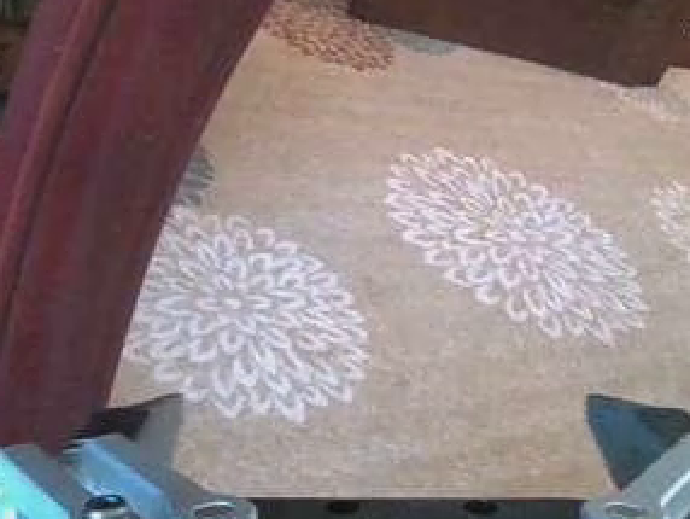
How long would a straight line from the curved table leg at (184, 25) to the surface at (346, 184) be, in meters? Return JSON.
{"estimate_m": 1.042}
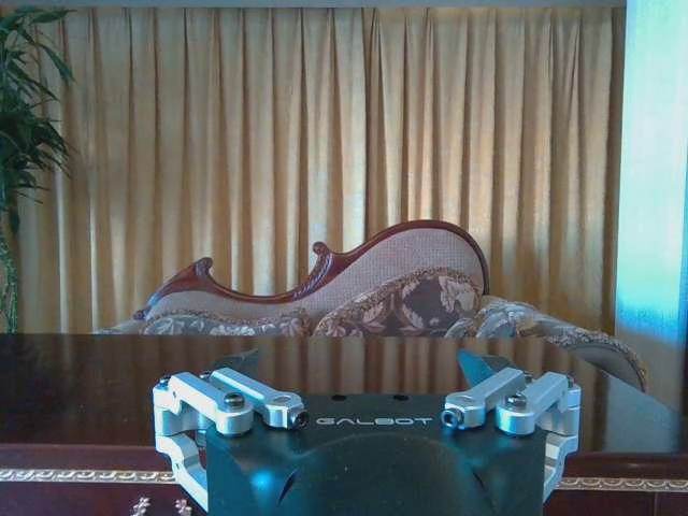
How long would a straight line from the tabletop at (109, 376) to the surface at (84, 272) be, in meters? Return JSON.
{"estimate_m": 2.303}
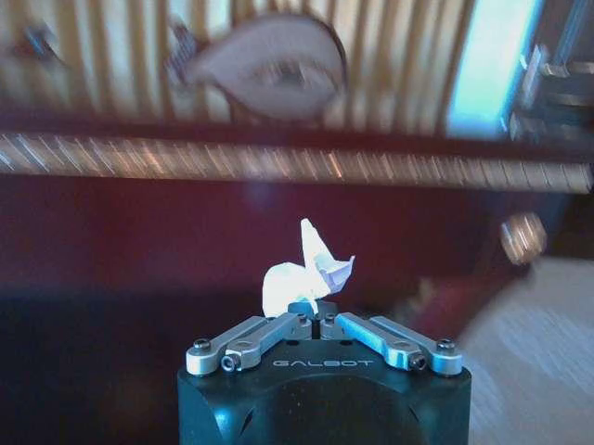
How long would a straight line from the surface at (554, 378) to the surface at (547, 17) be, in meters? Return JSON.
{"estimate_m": 1.438}
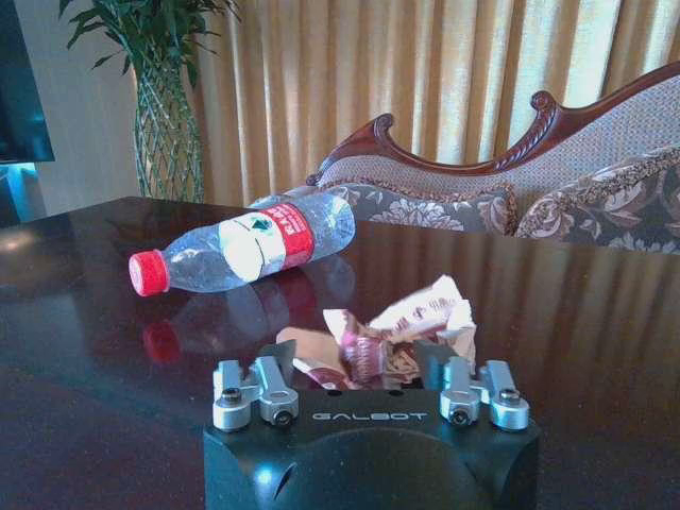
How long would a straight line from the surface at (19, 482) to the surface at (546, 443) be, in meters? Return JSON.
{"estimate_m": 0.241}
